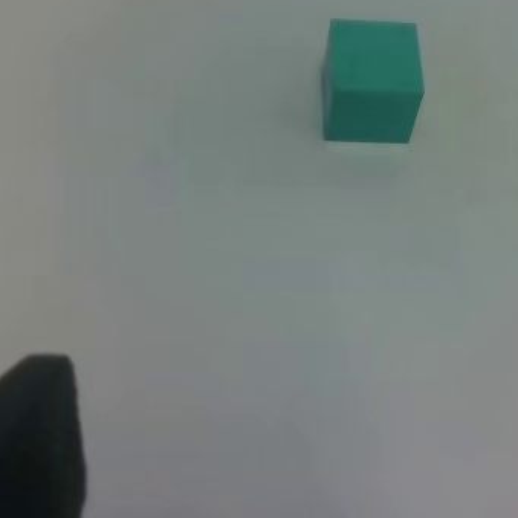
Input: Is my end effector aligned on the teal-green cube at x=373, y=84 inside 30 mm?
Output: No.
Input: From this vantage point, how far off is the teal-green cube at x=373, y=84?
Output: 395 mm.
